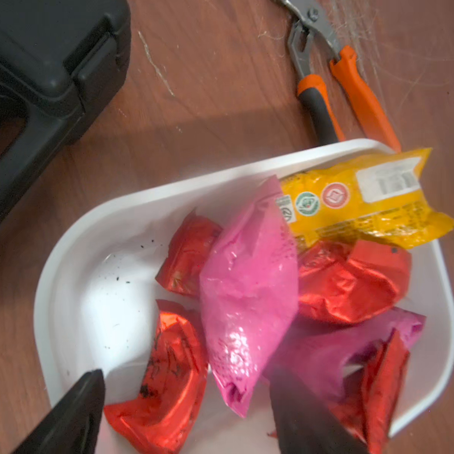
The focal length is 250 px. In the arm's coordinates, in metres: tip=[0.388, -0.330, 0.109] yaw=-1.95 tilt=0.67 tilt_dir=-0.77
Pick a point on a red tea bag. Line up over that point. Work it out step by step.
Red tea bag: at (165, 365)
Going straight down, the gripper lands at: (159, 335)
Offset right in the image ≈ 0.004 m
Offset up in the image ≈ -0.017 m
Image right, in the arm's axes = (cos(yaw), sin(yaw)) = (cos(-1.95), sin(-1.95)) = (-0.370, -0.929)
Image up, in the arm's axes = (-sin(yaw), cos(yaw)) = (0.929, -0.370)
Move = offset right * image right + offset up * image up = 0.004 * (-0.370, -0.929) + (-0.017) * (0.929, -0.370) = (-0.017, 0.003) m
New position = tip + move = (0.388, -0.330) + (-0.017, 0.003) = (0.371, -0.327) m
Distance to move = sqrt((-0.017)^2 + 0.003^2) = 0.017 m
Lined up to begin with (within 0.02 m)? 0.017 < 0.02, so yes
